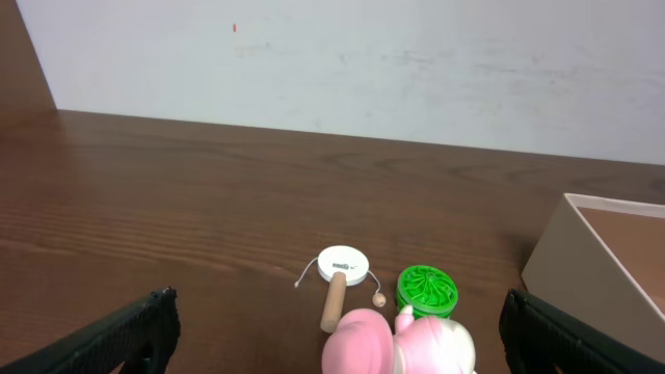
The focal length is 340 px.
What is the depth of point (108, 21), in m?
0.544
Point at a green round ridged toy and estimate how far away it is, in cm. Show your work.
Position in the image: (426, 287)
Edges: (397, 291), (456, 291)
Size in the image = 456 - 397 = 59 px
True size ≈ 5.2 cm
Depth = focal length * true size / size in the image = 340 * 5.2 / 59 = 30.0 cm
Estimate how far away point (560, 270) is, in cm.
27.6
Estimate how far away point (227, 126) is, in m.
0.621
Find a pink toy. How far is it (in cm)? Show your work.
Position in the image: (428, 348)
Edges: (328, 339), (471, 339)
Size in the image = 471 - 328 = 143 px
True size ≈ 9.9 cm
Depth = focal length * true size / size in the image = 340 * 9.9 / 143 = 23.5 cm
